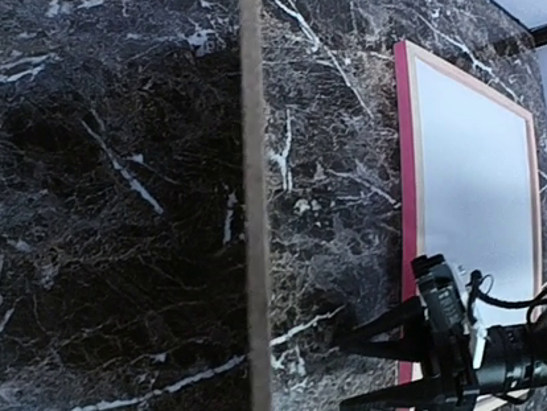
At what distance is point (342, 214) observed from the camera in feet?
1.329

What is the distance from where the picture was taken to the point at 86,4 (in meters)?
0.290

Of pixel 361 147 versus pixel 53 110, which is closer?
pixel 53 110

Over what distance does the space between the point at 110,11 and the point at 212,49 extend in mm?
87

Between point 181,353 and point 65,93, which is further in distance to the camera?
point 181,353

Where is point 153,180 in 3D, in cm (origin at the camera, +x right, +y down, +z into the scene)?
(-8.3, -1.8, 30.9)

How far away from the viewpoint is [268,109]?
0.371 meters

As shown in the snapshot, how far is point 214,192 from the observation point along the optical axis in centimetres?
33.4

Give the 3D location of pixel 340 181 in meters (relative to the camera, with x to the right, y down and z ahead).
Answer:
(0.060, -0.022, 0.408)

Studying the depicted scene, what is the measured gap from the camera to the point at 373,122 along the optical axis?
1.454 ft

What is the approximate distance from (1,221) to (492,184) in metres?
0.569

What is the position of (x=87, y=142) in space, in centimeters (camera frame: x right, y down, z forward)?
(-12.3, -4.3, 28.4)

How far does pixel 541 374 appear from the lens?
30.1 centimetres

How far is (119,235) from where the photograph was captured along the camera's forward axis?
0.290 meters

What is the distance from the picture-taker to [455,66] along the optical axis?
51.4 cm

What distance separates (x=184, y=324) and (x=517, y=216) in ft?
1.713

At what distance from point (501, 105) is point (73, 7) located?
57.5cm

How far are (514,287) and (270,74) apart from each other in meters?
0.461

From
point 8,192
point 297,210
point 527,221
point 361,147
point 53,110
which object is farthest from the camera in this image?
point 527,221

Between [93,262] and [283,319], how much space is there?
158 mm

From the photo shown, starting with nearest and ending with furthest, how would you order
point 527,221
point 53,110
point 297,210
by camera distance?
point 53,110 < point 297,210 < point 527,221

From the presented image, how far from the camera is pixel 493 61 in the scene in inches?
24.74

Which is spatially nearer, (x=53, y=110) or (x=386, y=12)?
(x=53, y=110)
